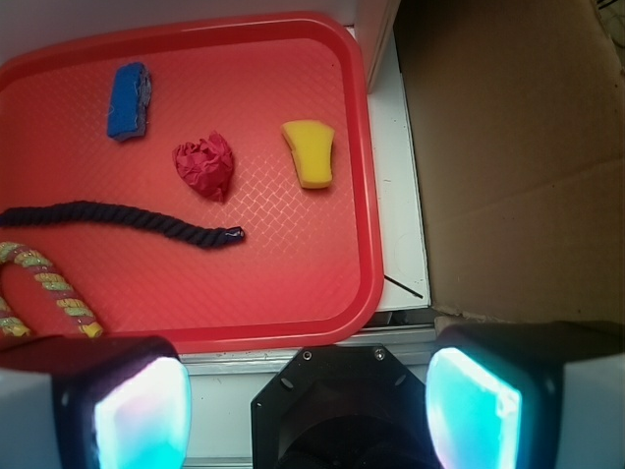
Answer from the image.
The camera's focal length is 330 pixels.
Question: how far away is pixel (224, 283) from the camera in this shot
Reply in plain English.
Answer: Measured from the camera, pixel (224, 283) is 29.7cm away.

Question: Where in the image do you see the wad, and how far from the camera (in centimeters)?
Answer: (205, 164), 28.0cm

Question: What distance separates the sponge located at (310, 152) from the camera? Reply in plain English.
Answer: In camera coordinates, the sponge located at (310, 152) has a depth of 29.4cm.

